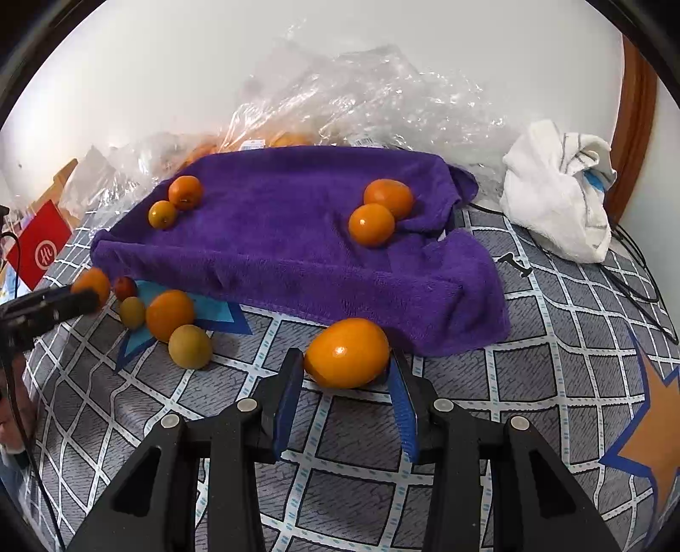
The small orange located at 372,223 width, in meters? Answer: ~0.03m
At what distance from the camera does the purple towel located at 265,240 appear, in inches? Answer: ~8in
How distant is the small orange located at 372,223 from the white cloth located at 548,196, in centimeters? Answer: ~16cm
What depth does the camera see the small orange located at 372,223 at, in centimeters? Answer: ~18cm
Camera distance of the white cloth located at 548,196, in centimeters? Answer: ~17cm
